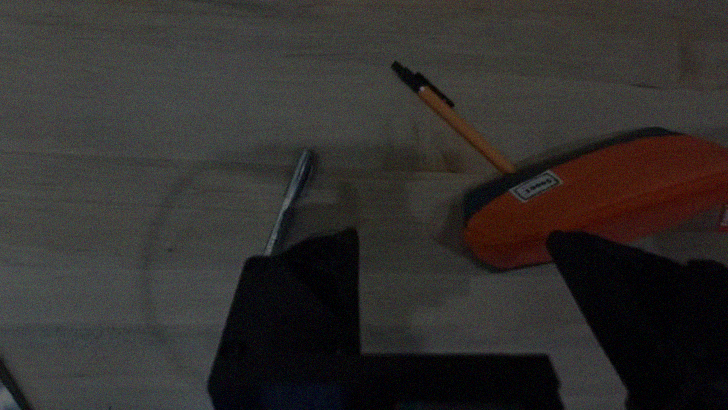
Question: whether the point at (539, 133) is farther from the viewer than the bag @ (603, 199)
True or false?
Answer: True.

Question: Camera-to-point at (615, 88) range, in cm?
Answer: 38.5 cm or so.

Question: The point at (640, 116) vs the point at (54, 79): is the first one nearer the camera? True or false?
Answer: False.

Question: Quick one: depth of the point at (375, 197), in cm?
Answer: It's roughly 36.3 cm from the lens.

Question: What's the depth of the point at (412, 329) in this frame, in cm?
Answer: It's 37.2 cm away.

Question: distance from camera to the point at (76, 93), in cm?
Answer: That's 33.1 cm.

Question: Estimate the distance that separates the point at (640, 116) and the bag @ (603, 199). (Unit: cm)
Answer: Around 15.2 cm.

